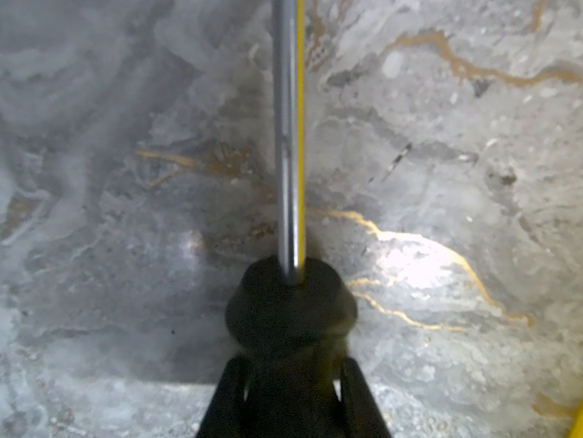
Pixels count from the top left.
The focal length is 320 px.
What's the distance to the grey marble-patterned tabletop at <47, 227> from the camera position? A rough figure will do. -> approx. 8 cm
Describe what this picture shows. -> A metal shaft with a black handle-like end, which looks like a screwdriver, is seen over a shiny grey marble-patterned surface with golden veins.
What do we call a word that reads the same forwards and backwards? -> It is called a palindrome.
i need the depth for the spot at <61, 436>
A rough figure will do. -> approx. 11 cm
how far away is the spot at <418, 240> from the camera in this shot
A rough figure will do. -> approx. 8 cm
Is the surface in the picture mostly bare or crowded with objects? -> The surface is mostly bare.
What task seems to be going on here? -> It looks like a screwdriver-like tool is being held or handled over a marbled surface, though the exact task isn't clear.
